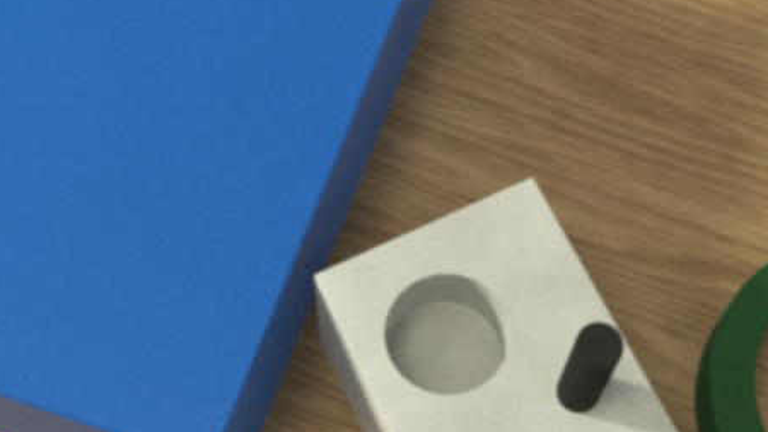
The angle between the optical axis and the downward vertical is 22°.
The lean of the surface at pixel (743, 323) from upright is 90°.
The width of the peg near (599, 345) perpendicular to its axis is 0.5 in.
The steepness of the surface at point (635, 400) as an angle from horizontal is 0°.
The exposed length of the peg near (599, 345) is 1.7 in.
